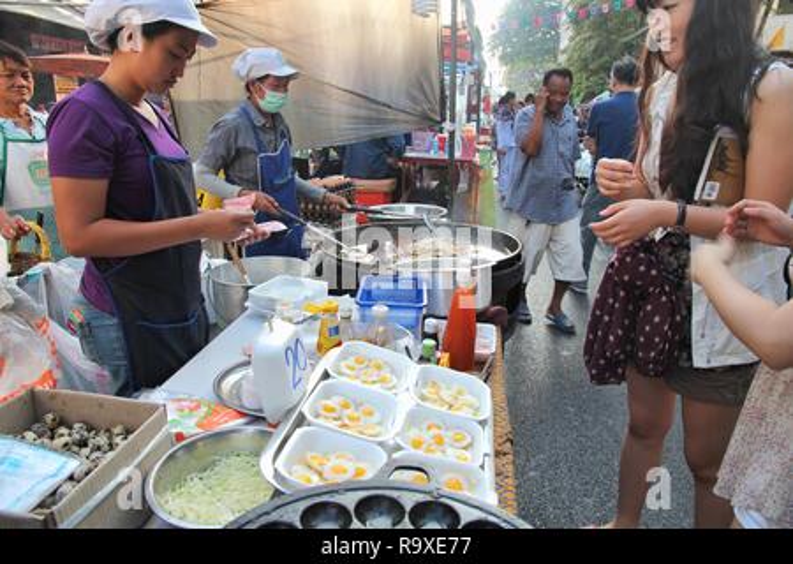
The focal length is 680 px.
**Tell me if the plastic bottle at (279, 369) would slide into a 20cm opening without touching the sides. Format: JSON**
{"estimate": true}

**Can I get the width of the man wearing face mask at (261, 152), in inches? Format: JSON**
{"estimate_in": 14.3}

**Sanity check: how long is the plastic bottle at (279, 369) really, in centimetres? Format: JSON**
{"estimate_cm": 19.5}

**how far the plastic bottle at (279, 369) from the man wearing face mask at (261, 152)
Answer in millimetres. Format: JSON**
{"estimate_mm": 1509}

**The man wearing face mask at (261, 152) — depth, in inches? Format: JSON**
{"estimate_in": 103.5}

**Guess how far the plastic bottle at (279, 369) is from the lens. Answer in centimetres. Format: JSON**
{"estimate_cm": 130.7}

